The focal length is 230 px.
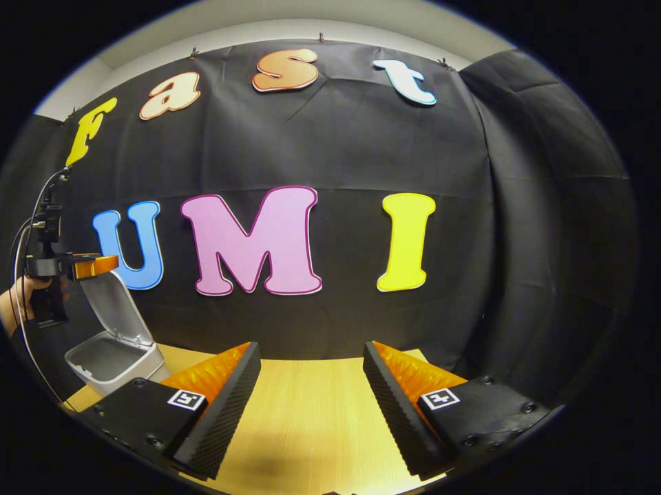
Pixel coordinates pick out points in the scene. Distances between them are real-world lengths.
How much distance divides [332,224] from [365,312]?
31.6 cm

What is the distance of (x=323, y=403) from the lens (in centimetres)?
45.6

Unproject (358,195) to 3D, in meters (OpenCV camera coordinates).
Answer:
(0.075, -0.153, 0.558)

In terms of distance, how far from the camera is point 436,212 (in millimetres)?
610

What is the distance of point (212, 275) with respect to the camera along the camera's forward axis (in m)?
0.531

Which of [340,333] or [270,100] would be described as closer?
[270,100]

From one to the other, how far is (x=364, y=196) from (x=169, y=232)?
545 mm

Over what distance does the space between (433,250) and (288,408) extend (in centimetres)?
66.3

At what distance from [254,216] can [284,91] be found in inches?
17.06

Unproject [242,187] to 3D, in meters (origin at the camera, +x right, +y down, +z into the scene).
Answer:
(-0.217, -0.173, 0.499)

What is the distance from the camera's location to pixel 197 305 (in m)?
0.548

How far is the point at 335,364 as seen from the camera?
0.651 meters

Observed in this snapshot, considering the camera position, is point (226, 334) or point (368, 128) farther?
point (226, 334)

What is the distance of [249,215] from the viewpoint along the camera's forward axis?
515 mm

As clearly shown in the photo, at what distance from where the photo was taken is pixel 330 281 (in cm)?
59.5

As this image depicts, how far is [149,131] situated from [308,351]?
0.975 m

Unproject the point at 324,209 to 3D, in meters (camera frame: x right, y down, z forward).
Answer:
(-0.013, -0.110, 0.549)

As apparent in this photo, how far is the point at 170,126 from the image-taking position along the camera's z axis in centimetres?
42.8

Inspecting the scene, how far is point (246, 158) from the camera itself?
488 millimetres

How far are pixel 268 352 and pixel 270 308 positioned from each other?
0.667ft
